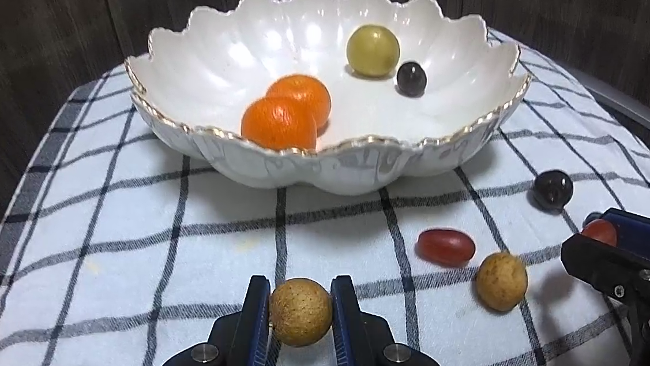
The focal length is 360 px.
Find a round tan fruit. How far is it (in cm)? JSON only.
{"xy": [301, 312], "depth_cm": 10.4}
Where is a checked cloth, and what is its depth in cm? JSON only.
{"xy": [131, 237], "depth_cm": 19.0}
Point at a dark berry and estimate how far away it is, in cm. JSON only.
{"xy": [411, 78], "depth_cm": 26.2}
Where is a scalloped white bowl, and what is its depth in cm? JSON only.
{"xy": [362, 168], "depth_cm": 14.6}
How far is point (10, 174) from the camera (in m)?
0.40
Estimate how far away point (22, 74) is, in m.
0.36
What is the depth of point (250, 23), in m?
0.32
